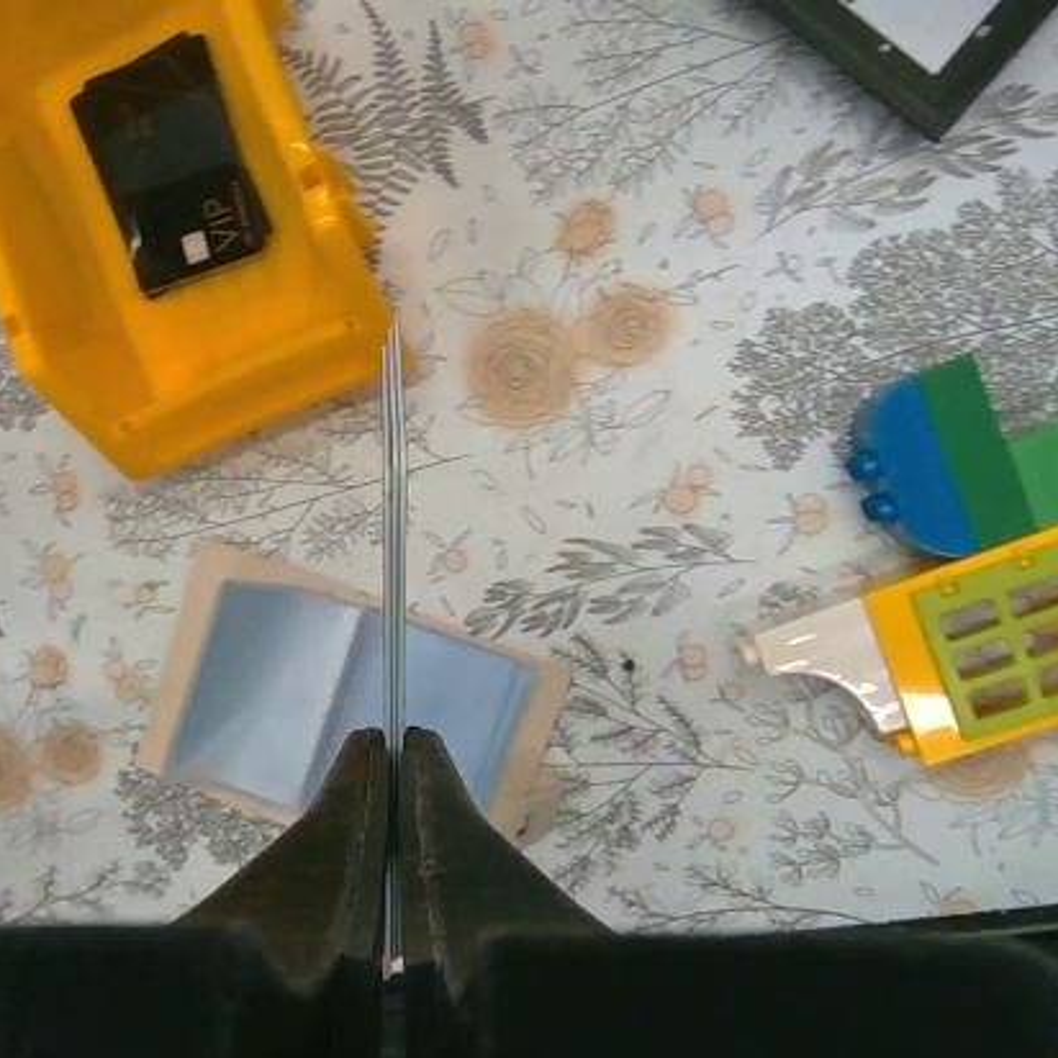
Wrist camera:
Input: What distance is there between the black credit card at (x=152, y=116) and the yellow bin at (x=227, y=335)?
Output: Roughly 8.8 cm
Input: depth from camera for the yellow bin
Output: Roughly 40.1 cm
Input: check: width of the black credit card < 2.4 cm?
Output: No
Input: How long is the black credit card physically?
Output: Roughly 8.7 cm
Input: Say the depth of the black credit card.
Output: Roughly 39.2 cm
